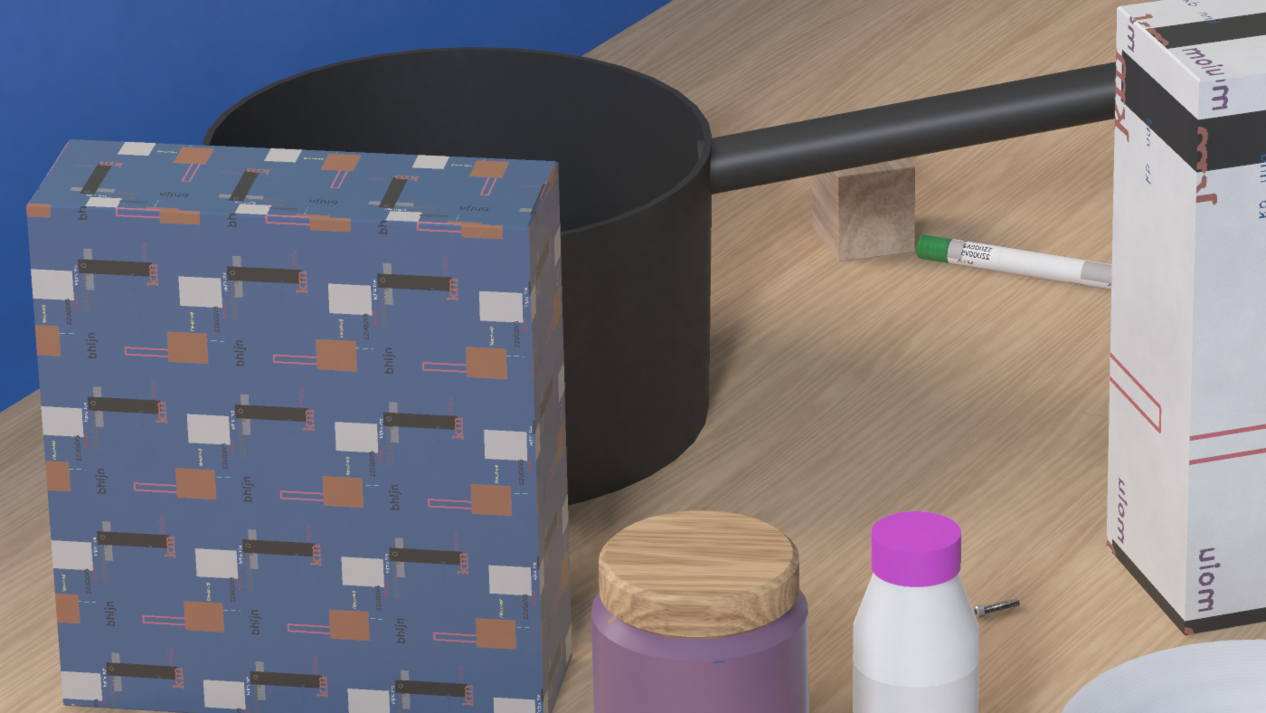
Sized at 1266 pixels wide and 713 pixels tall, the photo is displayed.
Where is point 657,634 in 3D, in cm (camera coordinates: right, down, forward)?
(0.8, 8.7, 169.1)

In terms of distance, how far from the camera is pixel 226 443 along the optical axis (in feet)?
6.182

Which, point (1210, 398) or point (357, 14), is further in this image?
point (357, 14)

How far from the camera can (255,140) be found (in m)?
2.161

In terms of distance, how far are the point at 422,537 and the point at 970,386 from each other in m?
0.351

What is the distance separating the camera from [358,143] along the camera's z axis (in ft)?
7.219

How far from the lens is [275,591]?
6.255ft

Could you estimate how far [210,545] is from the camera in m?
1.903

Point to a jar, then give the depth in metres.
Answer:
(700, 618), 1.684 metres

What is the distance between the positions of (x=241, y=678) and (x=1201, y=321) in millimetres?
364

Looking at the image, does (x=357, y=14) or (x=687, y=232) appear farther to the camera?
(x=357, y=14)

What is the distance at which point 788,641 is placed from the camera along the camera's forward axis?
1.700 metres

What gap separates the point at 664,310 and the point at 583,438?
5.8 cm

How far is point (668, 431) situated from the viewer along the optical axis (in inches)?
82.73

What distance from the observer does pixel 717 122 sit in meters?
2.418

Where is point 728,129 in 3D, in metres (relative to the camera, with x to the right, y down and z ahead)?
(0.043, -0.101, 2.410)

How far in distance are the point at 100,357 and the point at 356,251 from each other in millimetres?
103

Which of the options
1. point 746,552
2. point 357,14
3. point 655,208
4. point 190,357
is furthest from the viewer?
point 357,14

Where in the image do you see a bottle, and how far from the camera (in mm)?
[915, 622], 1791 mm
